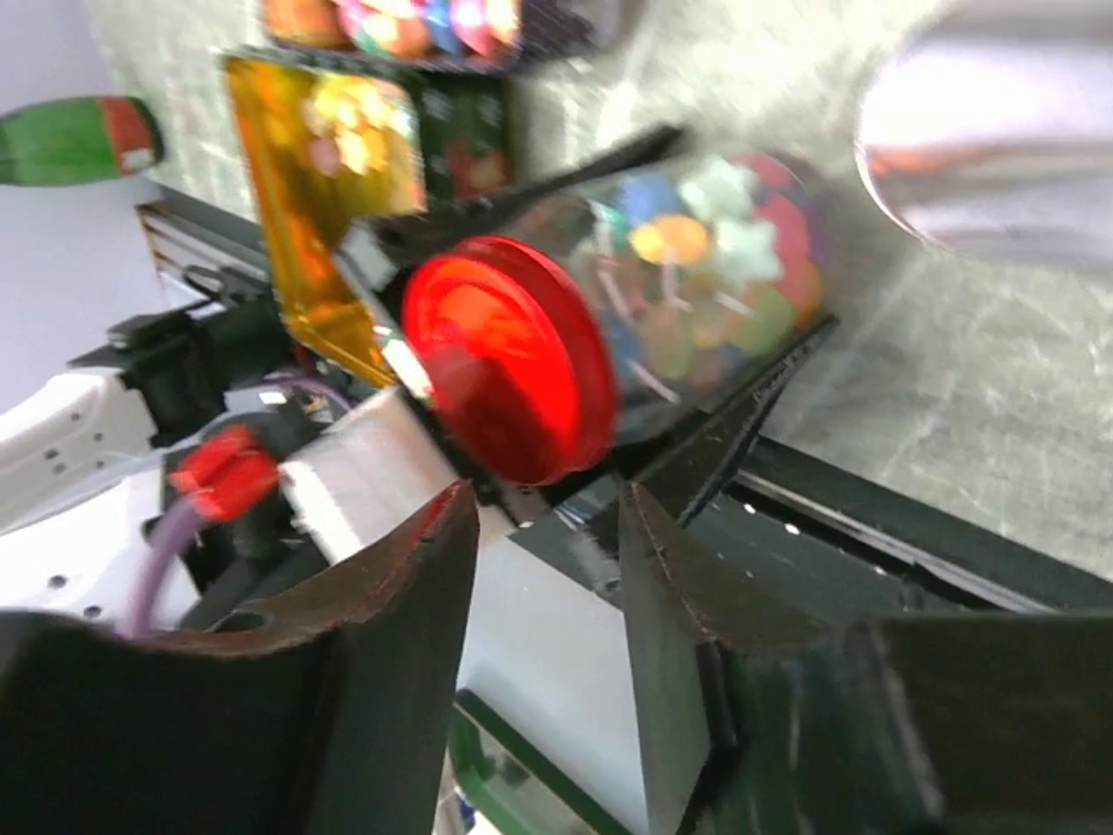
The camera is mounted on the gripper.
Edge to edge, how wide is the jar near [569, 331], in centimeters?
The jar near [569, 331]: about 6.9 cm.
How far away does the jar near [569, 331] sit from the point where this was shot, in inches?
6.0 in, roughly.
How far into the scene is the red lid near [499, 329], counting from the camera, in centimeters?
It's 16.3 cm away.
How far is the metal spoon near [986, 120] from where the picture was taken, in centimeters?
Maybe 13.4 cm.
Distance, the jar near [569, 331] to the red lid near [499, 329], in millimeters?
19 mm or so.
